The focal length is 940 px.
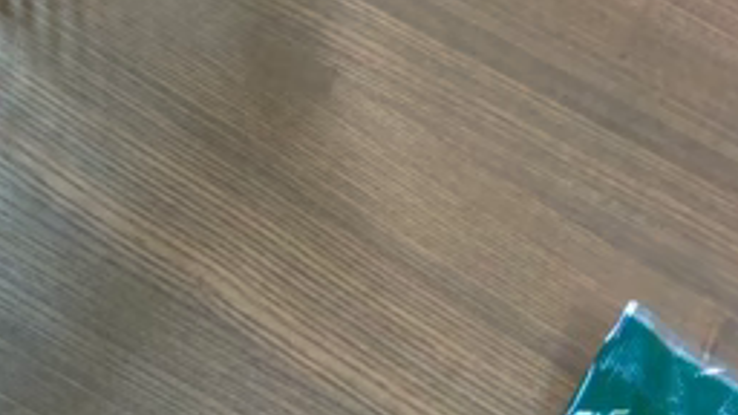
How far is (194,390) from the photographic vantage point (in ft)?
0.984

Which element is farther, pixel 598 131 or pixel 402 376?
pixel 598 131

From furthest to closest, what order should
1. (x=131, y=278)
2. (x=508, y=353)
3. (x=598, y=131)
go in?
(x=598, y=131) > (x=508, y=353) > (x=131, y=278)

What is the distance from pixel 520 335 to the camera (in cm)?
34.0

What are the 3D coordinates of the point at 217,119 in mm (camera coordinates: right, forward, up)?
(-55, 331, 31)

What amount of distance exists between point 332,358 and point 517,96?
0.414 feet

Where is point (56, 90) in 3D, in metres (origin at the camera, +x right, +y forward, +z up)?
(-0.110, 0.317, 0.041)

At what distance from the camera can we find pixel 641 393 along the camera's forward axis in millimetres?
339

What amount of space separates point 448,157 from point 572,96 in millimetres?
59

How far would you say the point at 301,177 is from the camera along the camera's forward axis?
1.095 feet

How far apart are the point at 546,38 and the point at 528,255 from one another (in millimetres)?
89

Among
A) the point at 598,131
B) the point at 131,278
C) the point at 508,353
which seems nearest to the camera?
the point at 131,278

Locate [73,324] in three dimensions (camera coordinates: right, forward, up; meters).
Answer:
(-0.096, 0.295, -0.038)

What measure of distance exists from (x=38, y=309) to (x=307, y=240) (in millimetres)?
94

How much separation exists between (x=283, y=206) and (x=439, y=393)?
8.2 cm

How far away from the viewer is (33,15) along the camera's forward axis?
323 millimetres

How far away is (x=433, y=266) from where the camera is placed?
13.31 inches

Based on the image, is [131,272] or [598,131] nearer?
[131,272]

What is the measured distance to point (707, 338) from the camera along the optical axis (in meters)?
0.361

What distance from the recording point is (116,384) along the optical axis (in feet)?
0.962

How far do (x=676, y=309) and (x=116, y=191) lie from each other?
0.205 metres

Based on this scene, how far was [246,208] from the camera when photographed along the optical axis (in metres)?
0.324
